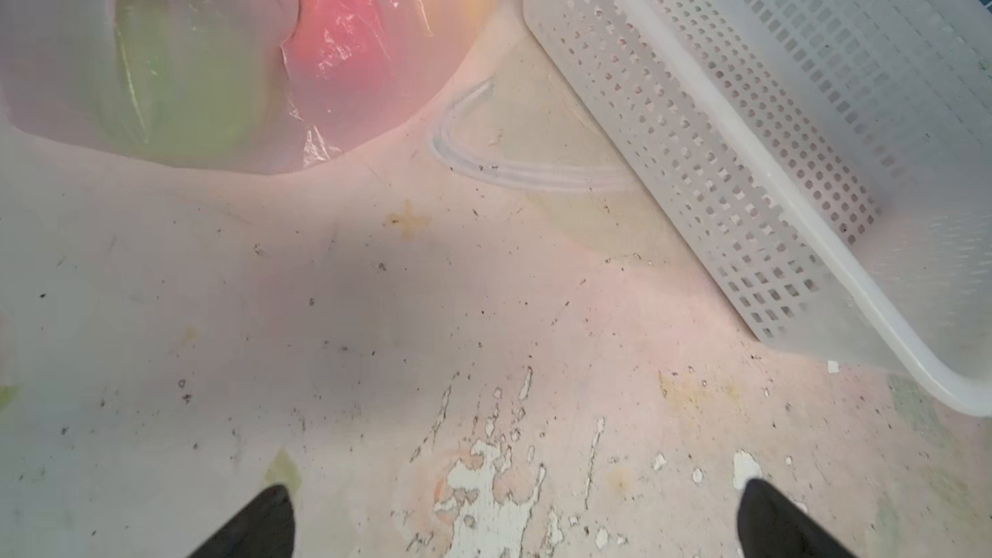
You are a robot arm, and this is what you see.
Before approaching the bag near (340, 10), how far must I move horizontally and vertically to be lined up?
Left by 8.1 cm; up by 7.9 cm.
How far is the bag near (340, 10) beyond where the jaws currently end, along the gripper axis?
Approximately 16.7 cm.
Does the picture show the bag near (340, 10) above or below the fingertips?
Above.
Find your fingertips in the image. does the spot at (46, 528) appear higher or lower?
Lower.
